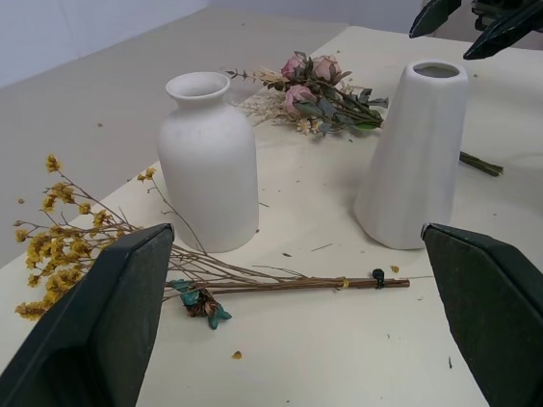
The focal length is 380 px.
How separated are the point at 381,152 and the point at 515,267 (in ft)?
0.75

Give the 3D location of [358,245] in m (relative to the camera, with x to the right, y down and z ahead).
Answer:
(0.075, 0.037, 0.331)

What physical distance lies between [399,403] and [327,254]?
0.13m

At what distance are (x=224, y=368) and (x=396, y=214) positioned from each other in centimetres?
17.3

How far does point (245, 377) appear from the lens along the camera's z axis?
245 mm

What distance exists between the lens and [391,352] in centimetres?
25.6

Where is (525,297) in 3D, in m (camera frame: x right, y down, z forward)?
(0.043, 0.016, 0.065)

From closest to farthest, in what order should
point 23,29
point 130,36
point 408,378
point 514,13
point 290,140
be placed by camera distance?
point 408,378 → point 514,13 → point 290,140 → point 23,29 → point 130,36

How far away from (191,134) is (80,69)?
0.54 m

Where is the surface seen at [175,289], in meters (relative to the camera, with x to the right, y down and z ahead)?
(-0.067, 0.060, 0.263)

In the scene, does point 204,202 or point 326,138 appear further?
point 326,138

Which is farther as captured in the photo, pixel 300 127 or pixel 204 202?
pixel 300 127

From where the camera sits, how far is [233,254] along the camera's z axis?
12.84 inches

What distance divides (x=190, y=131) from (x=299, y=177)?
0.17 m

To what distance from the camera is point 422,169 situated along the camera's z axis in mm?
277

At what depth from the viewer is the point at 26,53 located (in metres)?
0.63

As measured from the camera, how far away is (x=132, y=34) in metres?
0.80

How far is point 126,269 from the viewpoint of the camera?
2.85 inches

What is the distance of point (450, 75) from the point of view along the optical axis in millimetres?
265

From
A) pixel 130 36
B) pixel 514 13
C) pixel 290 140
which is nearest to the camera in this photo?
pixel 514 13

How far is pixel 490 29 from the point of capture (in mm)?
325

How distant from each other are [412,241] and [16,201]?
390 mm

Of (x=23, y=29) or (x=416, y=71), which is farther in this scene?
(x=23, y=29)
